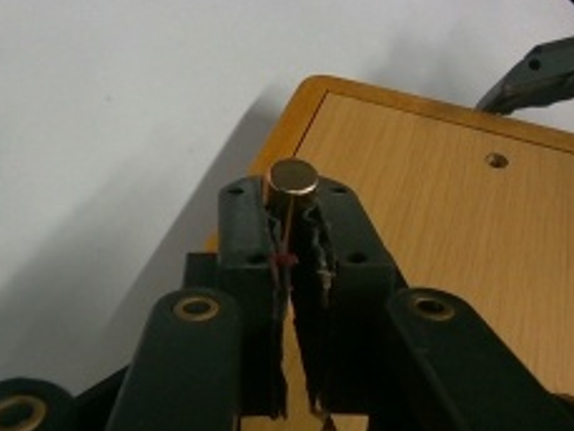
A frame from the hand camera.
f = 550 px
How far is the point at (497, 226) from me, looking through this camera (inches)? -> 5.8 in
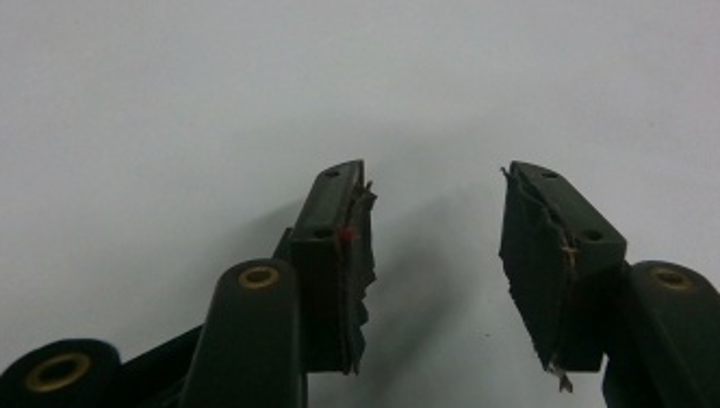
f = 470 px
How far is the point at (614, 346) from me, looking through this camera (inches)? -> 2.7 in
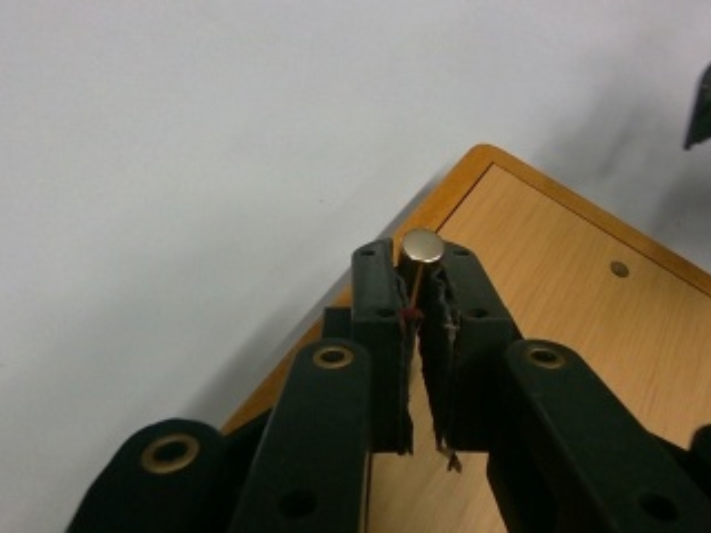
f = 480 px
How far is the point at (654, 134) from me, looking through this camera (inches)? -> 8.6 in
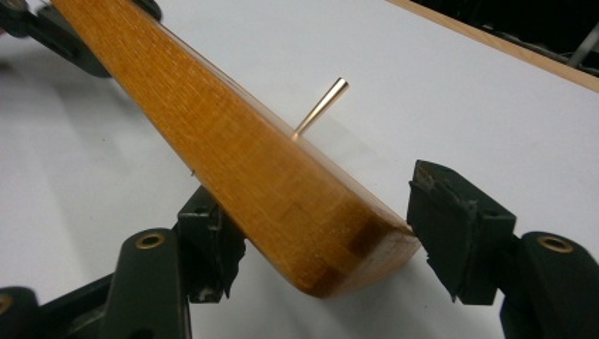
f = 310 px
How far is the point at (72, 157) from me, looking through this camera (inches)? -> 7.4 in
